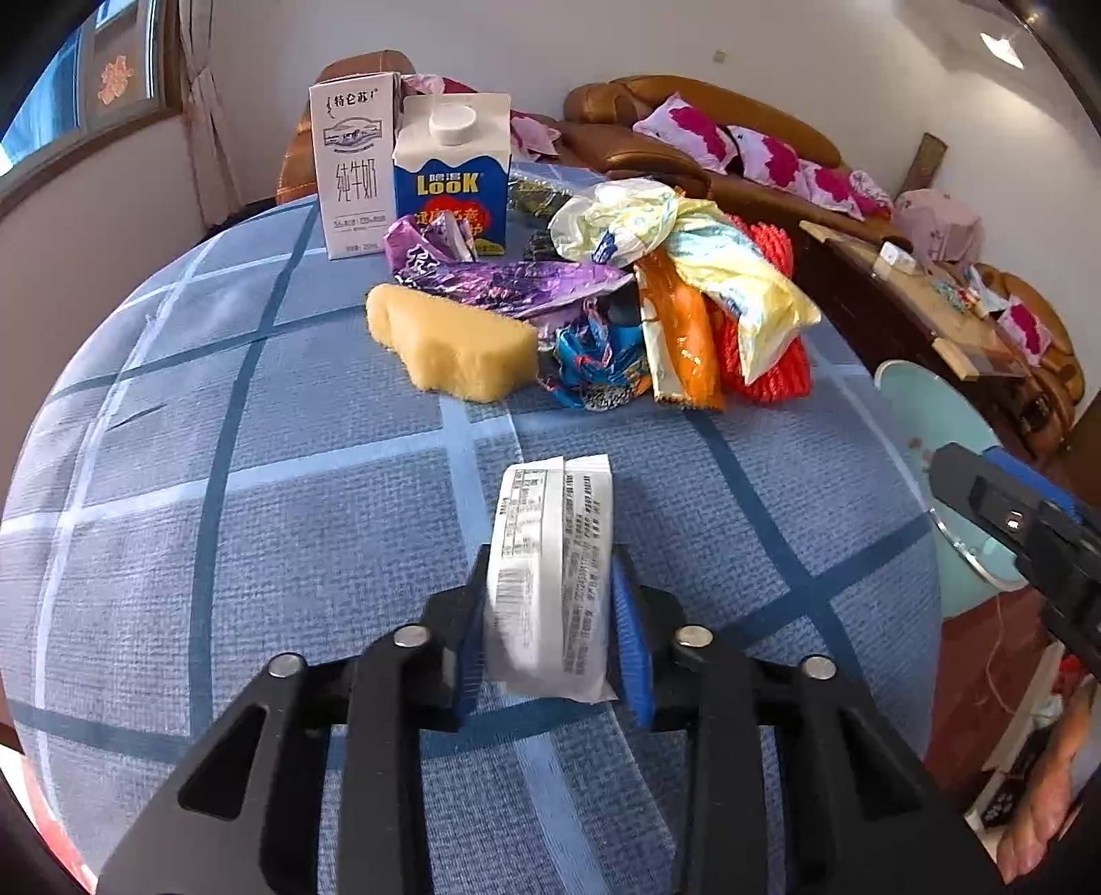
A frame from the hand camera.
(1) 20 mm of clearance, enough for the yellow sponge? True or false?
Solution: false
(2) Tell me the distance between the camera and the white milk box at (353, 113). Answer in millimeters. Tell me briefly.
Solution: It's about 171 mm away.
(3) distance from camera to the yellow sponge? Answer in millimeters. Tell me briefly.
Solution: It's roughly 152 mm from the lens.
